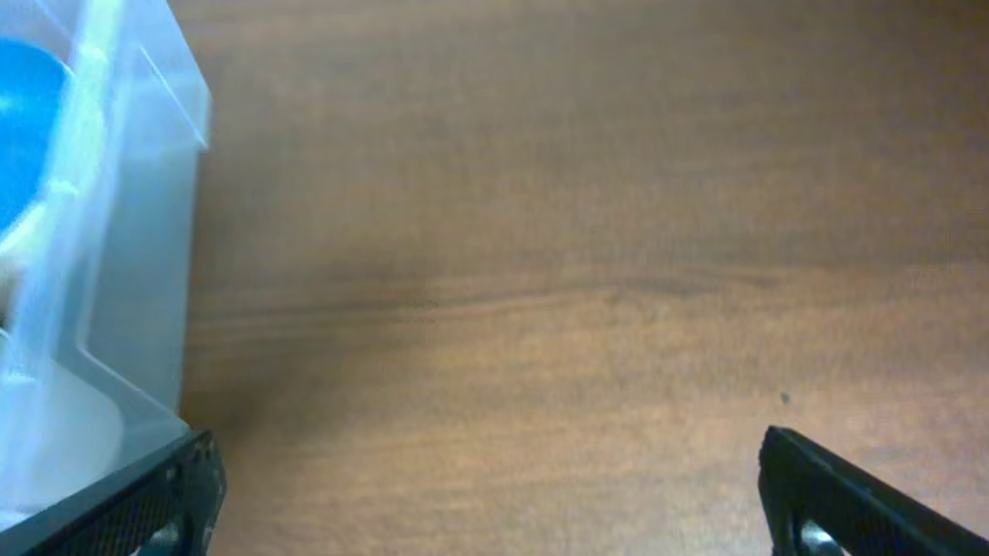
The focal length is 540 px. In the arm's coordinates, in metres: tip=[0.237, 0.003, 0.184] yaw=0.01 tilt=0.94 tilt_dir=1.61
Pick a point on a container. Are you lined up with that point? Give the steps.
Container: pixel (96, 309)
Where the gripper would land if lowered vertically: (495, 525)
Offset right in the picture ≈ -0.176 m
Offset up in the picture ≈ 0.080 m
Picture right, in the arm's axes = (cos(yaw), sin(yaw)) = (cos(0.01), sin(0.01)) = (1.000, 0.010)
Picture up, in the arm's axes = (-sin(yaw), cos(yaw)) = (-0.010, 1.000)
Move = offset right * picture right + offset up * picture up = -0.176 * (1.000, 0.010) + 0.080 * (-0.010, 1.000) = (-0.177, 0.078) m
Goal = tip + move = (0.237, 0.003) + (-0.177, 0.078) = (0.060, 0.081) m
Length of the move = sqrt((-0.177)^2 + 0.078^2) = 0.193 m
Lined up (within 0.02 m)? 0.193 >= 0.02, so no
